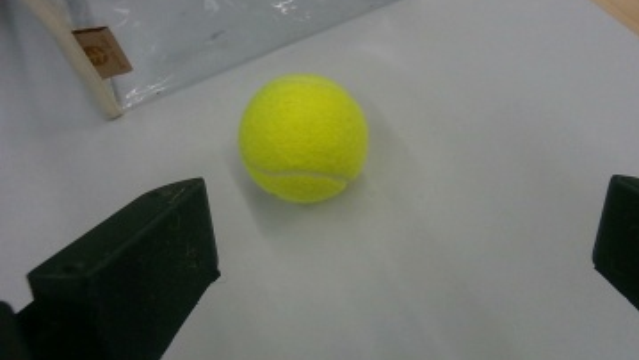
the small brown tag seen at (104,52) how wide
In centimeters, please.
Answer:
It measures about 1.8 centimeters.
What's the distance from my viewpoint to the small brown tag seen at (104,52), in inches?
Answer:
Roughly 8.5 inches from the viewpoint.
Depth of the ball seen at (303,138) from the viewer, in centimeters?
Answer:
Maybe 17.4 centimeters.
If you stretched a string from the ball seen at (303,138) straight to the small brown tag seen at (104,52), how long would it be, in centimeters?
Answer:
13.9 centimeters
